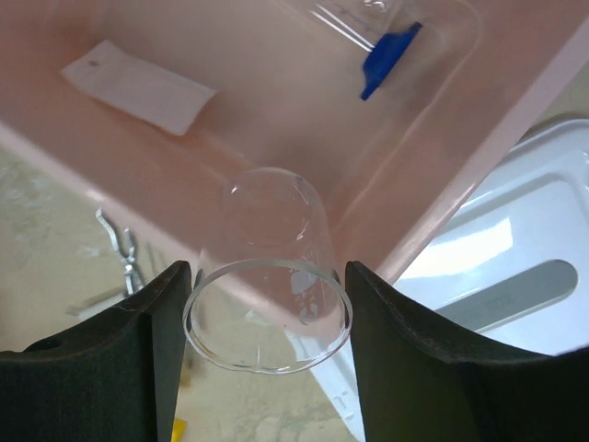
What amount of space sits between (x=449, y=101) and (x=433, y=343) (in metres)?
0.221

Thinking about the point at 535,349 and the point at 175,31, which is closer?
the point at 175,31

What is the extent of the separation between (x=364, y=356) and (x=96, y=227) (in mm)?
323

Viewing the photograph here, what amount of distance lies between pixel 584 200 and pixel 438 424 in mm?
304

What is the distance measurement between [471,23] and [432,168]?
105 mm

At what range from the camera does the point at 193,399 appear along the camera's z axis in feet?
1.335

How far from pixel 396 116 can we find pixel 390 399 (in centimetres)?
24.3

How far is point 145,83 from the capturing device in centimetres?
30.5

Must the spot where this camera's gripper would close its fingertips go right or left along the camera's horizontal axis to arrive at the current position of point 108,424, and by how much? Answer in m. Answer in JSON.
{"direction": "left", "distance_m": 0.023}

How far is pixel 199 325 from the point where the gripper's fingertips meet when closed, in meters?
0.033

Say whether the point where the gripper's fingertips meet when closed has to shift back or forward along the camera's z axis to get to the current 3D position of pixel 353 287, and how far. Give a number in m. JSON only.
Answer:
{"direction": "back", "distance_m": 0.020}

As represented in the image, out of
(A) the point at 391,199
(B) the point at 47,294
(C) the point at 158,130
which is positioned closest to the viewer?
(A) the point at 391,199

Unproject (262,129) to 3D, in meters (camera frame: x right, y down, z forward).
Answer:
(-0.026, -0.073, 0.318)

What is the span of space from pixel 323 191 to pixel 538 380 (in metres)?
0.283

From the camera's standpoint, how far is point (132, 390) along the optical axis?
78mm

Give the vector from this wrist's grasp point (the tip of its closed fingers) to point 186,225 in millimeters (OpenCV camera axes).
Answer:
(-49, -15, 65)

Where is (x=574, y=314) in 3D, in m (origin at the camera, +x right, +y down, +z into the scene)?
(0.222, 0.074, 0.325)

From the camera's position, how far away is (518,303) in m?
0.327

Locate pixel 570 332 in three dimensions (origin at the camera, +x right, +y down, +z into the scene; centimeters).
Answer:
(22.2, 9.0, 33.0)

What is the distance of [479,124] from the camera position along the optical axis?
0.192 metres

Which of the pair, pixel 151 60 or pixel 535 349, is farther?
pixel 535 349

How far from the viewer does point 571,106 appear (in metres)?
0.292

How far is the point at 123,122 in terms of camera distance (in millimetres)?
277

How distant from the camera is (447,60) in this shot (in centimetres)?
26.8

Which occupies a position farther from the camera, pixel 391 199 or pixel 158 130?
pixel 158 130

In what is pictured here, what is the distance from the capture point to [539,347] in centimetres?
33.6

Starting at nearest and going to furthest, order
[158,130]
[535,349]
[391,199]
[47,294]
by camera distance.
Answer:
[391,199]
[158,130]
[535,349]
[47,294]
